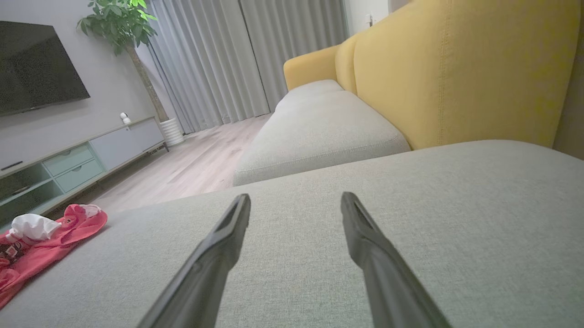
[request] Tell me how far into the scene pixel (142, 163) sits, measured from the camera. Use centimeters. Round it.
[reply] About 286 cm from the camera.
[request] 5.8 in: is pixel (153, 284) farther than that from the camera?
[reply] Yes
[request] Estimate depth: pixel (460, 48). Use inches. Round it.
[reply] Depth: 18 in.
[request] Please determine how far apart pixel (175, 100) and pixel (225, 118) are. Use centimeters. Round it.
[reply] approx 88 cm
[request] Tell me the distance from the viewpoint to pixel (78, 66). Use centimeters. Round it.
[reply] Somewhere near 240 cm.
